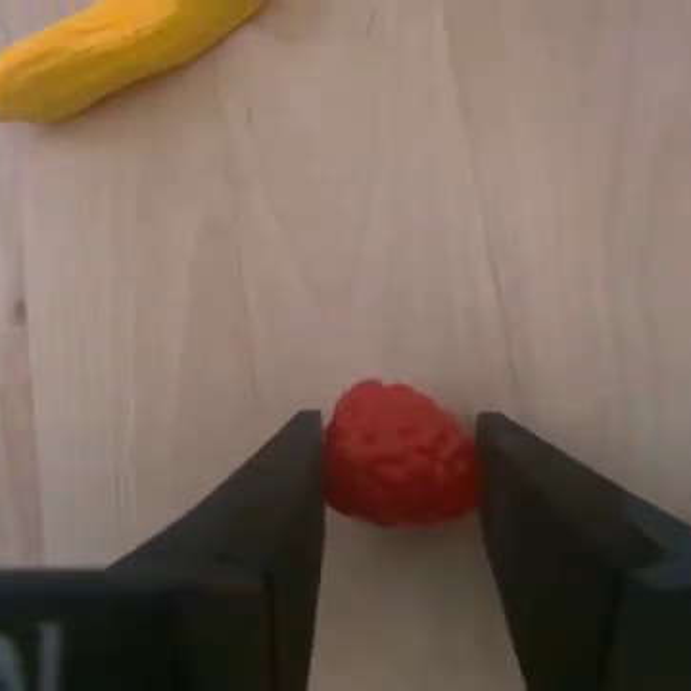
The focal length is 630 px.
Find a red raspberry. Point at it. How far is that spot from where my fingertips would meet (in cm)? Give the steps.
Where the fingertips would meet: at (409, 450), depth ~ 10.9 cm
Red raspberry: at (400, 461), depth ~ 9.7 cm
Forward = object depth - fingertip depth = 9.7 - 10.9 = -1.2 cm
Right of the fingertips ~ -0.3 cm
Down from the fingertips ~ 0.0 cm
Total distance = sqrt(forward**2 + right**2 + down**2) = sqrt((-1.2)**2 + (-0.3)**2 + 0.0**2) = 1.2 cm
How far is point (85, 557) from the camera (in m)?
0.12
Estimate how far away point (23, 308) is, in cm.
13.0
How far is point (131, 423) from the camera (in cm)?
12.3
